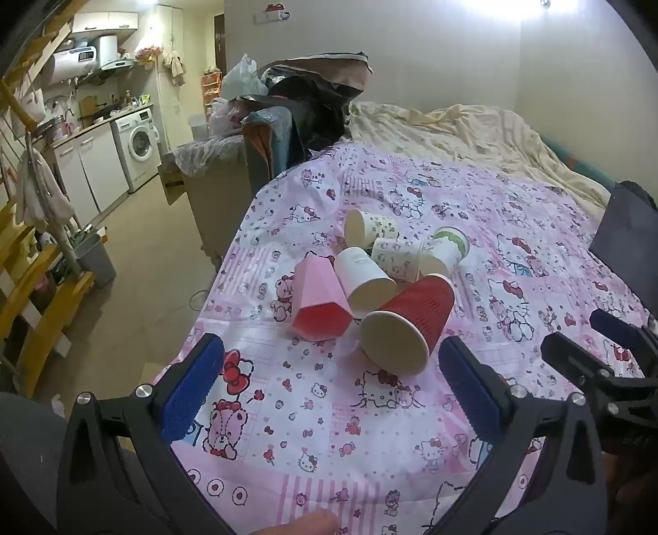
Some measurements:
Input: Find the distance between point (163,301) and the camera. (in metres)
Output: 0.969 m
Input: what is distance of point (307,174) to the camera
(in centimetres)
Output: 54.6 cm
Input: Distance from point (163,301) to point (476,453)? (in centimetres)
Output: 121.1 cm
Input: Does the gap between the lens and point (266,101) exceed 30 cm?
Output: yes
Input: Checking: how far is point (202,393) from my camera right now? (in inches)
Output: 3.1 in
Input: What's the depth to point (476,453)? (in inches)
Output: 7.0 in
